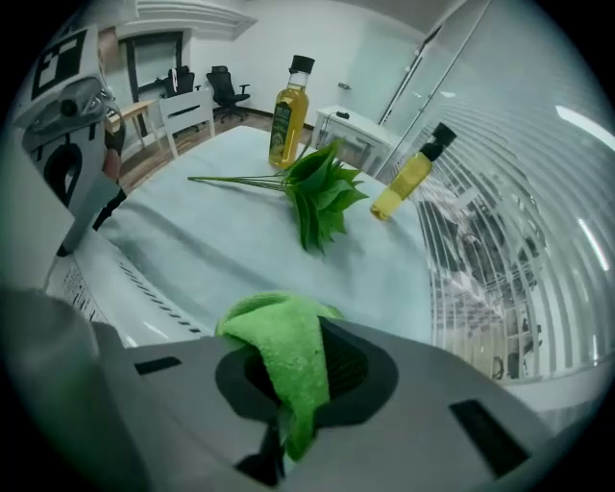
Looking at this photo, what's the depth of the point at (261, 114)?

Looks like 255.3 cm.

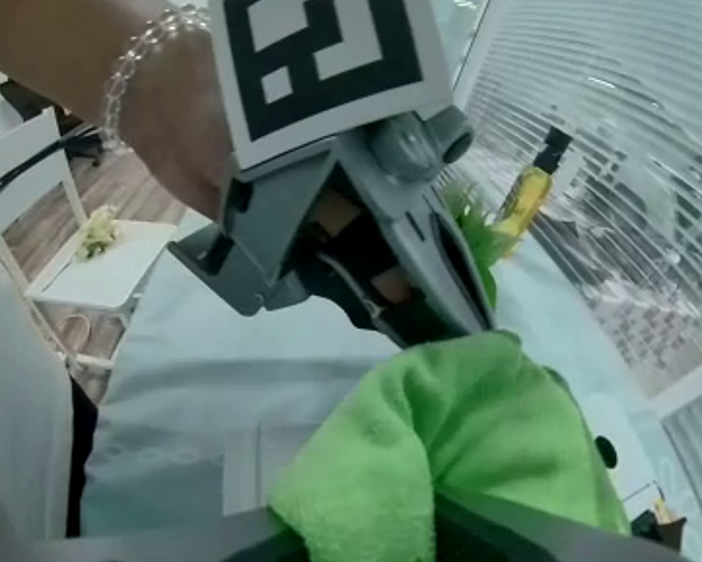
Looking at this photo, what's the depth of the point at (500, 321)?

Looks like 31.8 cm.

